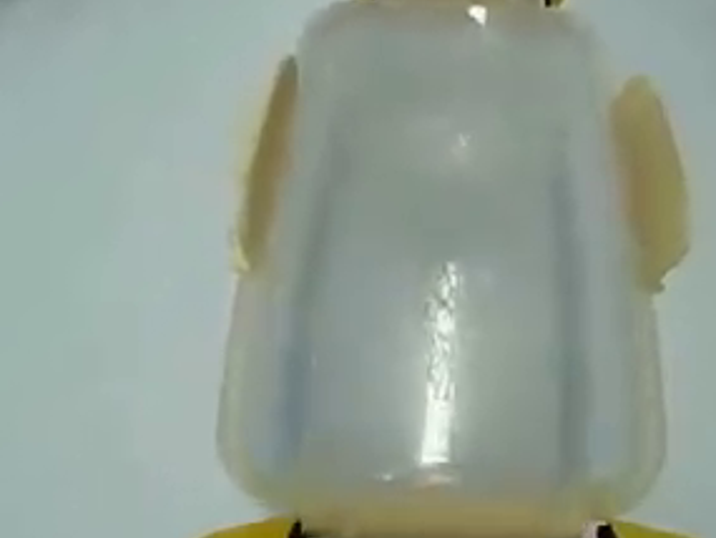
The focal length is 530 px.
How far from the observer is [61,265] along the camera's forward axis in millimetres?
233

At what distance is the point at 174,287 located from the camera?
0.220 m

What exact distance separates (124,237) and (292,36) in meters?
0.143

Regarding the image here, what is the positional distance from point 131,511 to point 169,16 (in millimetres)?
288

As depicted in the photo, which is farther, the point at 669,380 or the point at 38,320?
the point at 38,320

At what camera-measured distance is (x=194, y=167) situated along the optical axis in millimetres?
247

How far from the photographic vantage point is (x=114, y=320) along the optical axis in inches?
8.53

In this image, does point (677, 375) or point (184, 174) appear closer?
point (677, 375)

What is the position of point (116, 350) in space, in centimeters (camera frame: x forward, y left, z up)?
(21.0, 10.5, -3.4)

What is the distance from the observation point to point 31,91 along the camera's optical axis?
299 mm

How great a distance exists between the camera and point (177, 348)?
0.682ft

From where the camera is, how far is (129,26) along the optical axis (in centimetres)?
31.1

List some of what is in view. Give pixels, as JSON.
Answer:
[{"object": "container", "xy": [445, 260]}]

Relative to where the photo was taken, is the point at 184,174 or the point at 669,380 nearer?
the point at 669,380

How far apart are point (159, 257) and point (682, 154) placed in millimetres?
252

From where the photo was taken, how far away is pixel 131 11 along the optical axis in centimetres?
31.9

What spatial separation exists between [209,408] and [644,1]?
0.340 meters

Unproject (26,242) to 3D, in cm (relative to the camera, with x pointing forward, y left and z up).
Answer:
(24.3, 17.8, 1.4)
